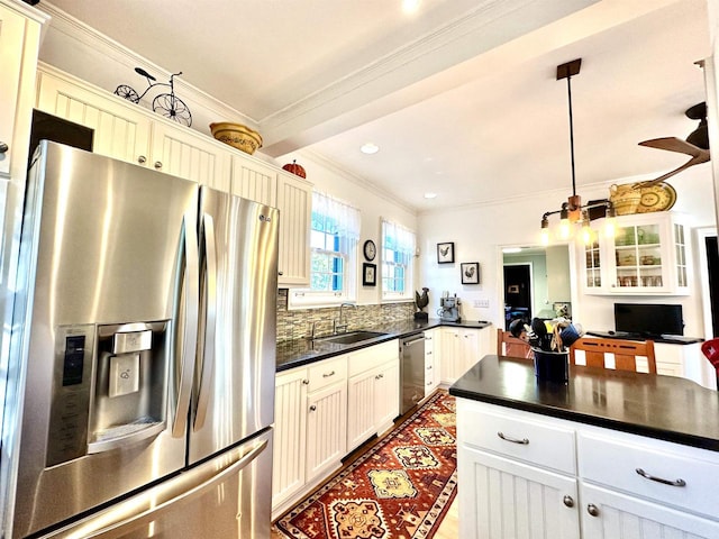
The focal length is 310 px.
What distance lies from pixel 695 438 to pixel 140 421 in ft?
5.94

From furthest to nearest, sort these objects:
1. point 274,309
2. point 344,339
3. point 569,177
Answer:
point 569,177 > point 344,339 > point 274,309

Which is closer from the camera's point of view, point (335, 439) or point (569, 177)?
point (335, 439)

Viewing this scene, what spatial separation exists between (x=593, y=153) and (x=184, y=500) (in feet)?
13.3

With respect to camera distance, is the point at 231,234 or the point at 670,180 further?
the point at 670,180

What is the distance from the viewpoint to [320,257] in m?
3.22

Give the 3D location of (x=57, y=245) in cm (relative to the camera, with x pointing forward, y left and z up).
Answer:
(87, 86, 7)

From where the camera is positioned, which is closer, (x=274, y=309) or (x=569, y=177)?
(x=274, y=309)

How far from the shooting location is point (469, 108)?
89.8 inches

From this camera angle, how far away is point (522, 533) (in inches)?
49.0

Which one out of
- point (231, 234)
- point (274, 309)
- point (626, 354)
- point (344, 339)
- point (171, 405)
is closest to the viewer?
point (171, 405)

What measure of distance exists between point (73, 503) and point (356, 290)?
2.88 m

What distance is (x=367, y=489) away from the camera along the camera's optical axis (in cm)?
210

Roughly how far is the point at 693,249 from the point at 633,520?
382 centimetres

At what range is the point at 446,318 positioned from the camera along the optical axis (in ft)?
15.3

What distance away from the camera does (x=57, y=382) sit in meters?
0.87

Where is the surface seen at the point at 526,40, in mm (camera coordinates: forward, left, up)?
(1412, -769, 1053)

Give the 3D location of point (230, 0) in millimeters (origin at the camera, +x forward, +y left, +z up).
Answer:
(1440, 604, 1264)

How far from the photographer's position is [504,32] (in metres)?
1.43

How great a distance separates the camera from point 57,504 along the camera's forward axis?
86 cm

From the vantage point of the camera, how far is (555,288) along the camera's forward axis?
624cm

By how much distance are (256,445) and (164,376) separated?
1.89 feet

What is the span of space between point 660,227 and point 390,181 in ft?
9.91
